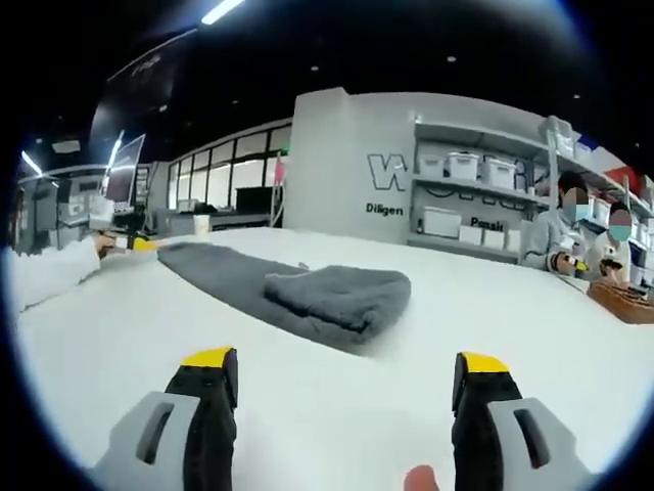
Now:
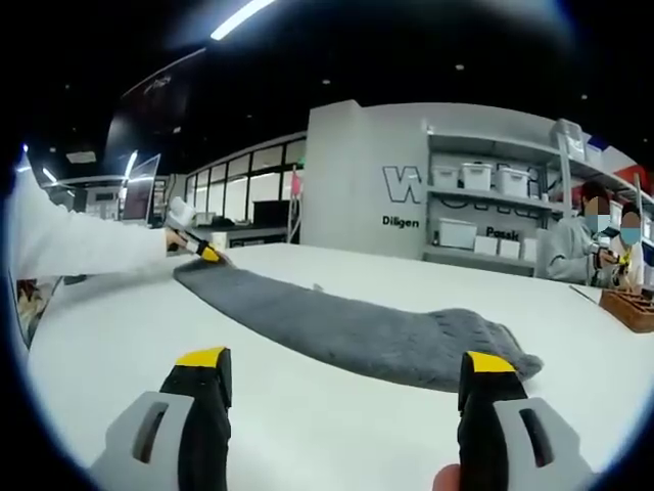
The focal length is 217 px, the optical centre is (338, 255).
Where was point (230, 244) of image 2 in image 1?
[213, 229]
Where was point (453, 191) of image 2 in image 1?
[438, 180]
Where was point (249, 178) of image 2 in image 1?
[232, 165]
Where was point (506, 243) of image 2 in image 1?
[490, 234]
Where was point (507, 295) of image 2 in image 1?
[495, 280]
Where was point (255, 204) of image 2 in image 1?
[238, 190]
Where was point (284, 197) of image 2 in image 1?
[267, 184]
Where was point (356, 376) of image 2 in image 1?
[350, 355]
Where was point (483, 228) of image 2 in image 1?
[468, 218]
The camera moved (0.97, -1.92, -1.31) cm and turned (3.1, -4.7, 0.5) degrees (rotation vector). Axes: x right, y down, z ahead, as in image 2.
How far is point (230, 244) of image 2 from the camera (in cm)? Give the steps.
In image 1: (213, 229)
Lens distortion: too large to triangulate
Estimated depth ≈ 223.9 cm
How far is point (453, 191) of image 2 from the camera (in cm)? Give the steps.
In image 1: (438, 180)
Lens distortion: too large to triangulate
Estimated depth ≈ 170.0 cm
